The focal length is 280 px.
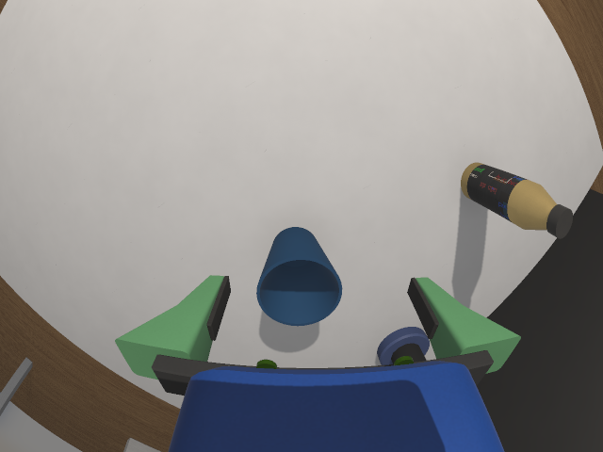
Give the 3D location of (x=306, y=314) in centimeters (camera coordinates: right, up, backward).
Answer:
(0.5, -9.0, -27.3)

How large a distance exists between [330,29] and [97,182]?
0.332 meters

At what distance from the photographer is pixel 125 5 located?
0.685ft

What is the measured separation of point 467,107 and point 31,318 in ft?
7.294

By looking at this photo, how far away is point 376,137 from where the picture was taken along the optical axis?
0.967 ft

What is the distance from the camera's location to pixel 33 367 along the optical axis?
4.297ft

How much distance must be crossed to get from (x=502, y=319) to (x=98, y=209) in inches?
31.19

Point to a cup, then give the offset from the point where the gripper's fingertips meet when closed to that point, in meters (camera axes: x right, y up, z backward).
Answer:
[298, 280], offset (-0.012, -0.039, -0.210)

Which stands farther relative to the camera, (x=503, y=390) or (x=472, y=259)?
(x=503, y=390)

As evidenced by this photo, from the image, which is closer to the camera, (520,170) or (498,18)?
(498,18)

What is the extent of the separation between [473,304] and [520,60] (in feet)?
1.298

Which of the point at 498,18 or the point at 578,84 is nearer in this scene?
the point at 498,18

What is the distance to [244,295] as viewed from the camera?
361 mm

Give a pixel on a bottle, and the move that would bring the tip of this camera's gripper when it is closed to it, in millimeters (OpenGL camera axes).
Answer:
(515, 200), offset (206, 50, -109)

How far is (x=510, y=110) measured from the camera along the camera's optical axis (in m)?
0.285

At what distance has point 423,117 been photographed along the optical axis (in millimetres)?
287

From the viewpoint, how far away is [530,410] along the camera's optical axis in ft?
1.029

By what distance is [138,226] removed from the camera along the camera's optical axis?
1.032ft

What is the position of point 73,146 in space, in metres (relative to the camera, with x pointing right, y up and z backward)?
(-0.294, 0.103, -0.267)
